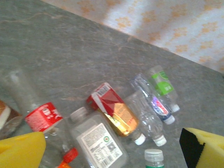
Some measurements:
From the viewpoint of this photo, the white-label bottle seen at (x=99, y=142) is 303 millimetres away.
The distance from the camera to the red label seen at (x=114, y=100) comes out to 341 millimetres.
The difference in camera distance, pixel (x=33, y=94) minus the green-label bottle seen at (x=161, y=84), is -154 millimetres.
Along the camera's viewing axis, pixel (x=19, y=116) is 268 millimetres out.
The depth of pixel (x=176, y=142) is 441 millimetres.
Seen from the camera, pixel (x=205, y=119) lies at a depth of 535 millimetres.
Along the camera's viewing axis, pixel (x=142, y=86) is 418 millimetres out.
